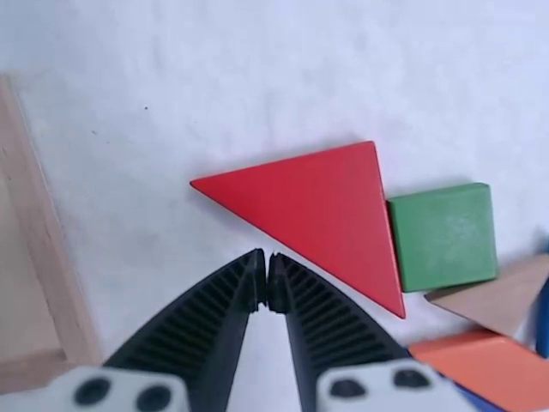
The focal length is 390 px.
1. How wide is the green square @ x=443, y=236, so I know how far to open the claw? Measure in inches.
That'd be about 1.5 in.
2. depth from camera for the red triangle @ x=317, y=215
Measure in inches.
It's about 6.0 in away.
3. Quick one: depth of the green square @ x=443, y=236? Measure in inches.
It's 5.9 in away.
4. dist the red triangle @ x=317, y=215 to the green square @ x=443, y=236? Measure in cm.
I'd say 4.9 cm.
